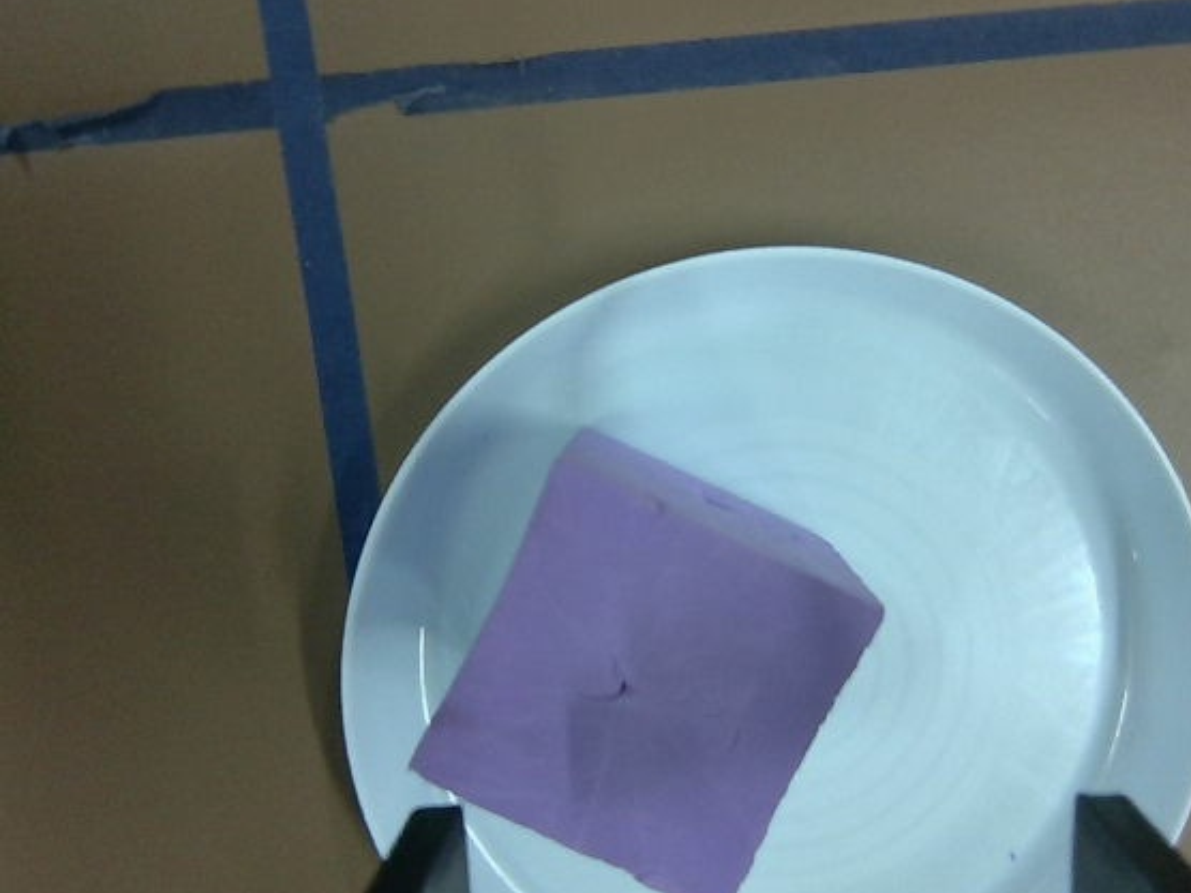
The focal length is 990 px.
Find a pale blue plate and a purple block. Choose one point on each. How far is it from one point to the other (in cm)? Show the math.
Pale blue plate: at (1009, 485), depth ≈ 25.0 cm
Purple block: at (643, 701), depth ≈ 19.8 cm
Offset across the image ≈ 9.9 cm
Depth offset = 25.0 − 19.8 = 5.2 cm
Distance = √(offset across the image² + depth offset²) = √(9.9² + 5.2²) = 11.2 cm
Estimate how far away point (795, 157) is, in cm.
24.7
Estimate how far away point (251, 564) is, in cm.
26.0
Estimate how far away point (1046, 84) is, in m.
0.25
